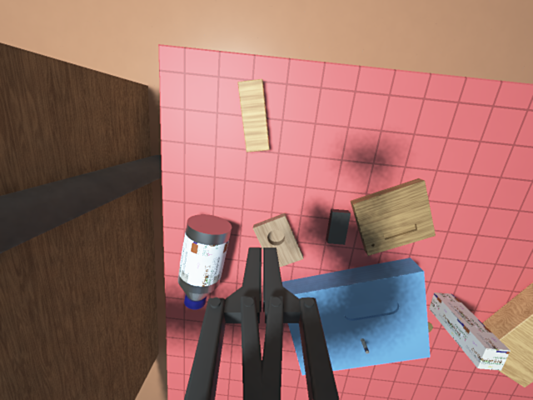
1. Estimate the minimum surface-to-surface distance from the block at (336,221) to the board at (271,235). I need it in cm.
3.8
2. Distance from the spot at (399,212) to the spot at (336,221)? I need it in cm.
7.9
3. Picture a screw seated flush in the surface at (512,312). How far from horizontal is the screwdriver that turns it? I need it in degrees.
0
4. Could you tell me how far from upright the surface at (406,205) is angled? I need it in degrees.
90
